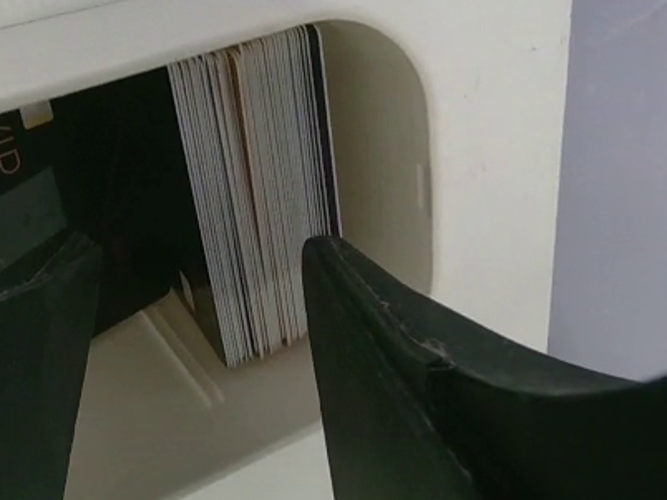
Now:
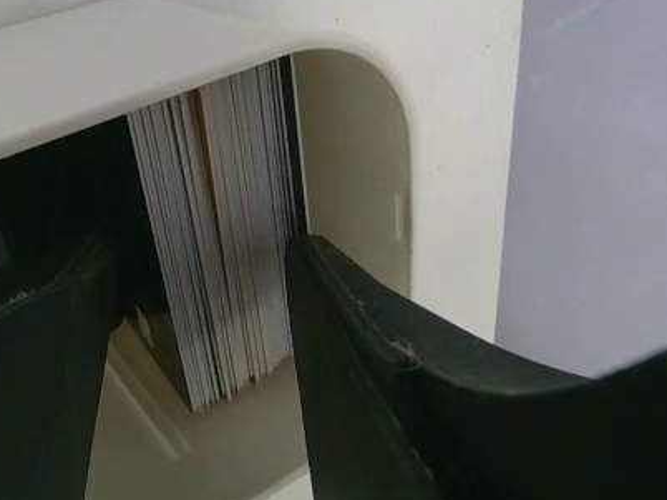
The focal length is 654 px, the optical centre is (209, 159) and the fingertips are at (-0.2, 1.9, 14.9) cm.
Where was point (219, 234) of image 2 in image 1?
[253, 196]
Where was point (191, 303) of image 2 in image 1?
[227, 262]
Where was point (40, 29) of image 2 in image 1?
[103, 14]
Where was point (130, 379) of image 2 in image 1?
[169, 335]
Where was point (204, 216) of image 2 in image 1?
[239, 176]
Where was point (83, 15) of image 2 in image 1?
[142, 4]
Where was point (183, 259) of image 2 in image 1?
[219, 219]
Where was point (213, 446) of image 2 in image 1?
[245, 396]
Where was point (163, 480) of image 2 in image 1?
[197, 424]
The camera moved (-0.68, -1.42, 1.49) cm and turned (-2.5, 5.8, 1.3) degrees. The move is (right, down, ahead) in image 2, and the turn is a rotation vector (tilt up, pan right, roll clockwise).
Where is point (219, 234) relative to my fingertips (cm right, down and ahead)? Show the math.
Same point in image 1: (253, 196)
Lens distortion: small
With the camera's turn undone = (253, 196) rotated by (2.5, -5.8, -1.3) degrees = (187, 167)
Parallax in y = 167 - 234 = -67 px
Pixels from centre = 167 - 159 = 8 px
Depth = (focal length × move down - pixels from centre × move ahead) / parallax = (654 × (-1.42) - 8 × 1.49) / (-67) = (-928.68 - 11.92) / (-67) = -940.6 / (-67) = 14.0 cm
Right of the camera = (x - centre x) × depth / focal length = (219 - 209) × 14.0 / 654 = 0.2 cm
Down from the camera = (y - centre y) × depth / focal length = (234 - 159) × 14.0 / 654 = 1.6 cm
From the fingertips = (right, down, depth) - fingertips = (0.2, 1.6, 14.0) - (-0.2, 1.9, 14.9) = (0.4, -0.3, -0.9) cm
Would closing now pinch that exact spot? yes
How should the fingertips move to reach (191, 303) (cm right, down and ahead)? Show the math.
Same point in image 1: (227, 262)
Lens distortion: small
With the camera's turn undone = (227, 262) rotated by (2.5, -5.8, -1.3) degrees = (163, 233)
Parallax in y = 233 - 303 = -70 px
Pixels from centre = 233 - 159 = 74 px
Depth = (focal length × move down - pixels from centre × move ahead) / parallax = (654 × (-1.42) - 74 × 1.49) / (-70) = (-928.68 - 110.26) / (-70) = -1038.94 / (-70) = 14.8 cm
Right of the camera = (x - centre x) × depth / focal length = (191 - 209) × 14.8 / 654 = -0.4 cm
Down from the camera = (y - centre y) × depth / focal length = (303 - 159) × 14.8 / 654 = 3.3 cm
From the fingertips = (right, down, depth) - fingertips = (-0.4, 3.3, 14.8) - (-0.2, 1.9, 14.9) = (-0.2, 1.4, -0.1) cm
Would closing now pinch that exact spot? yes
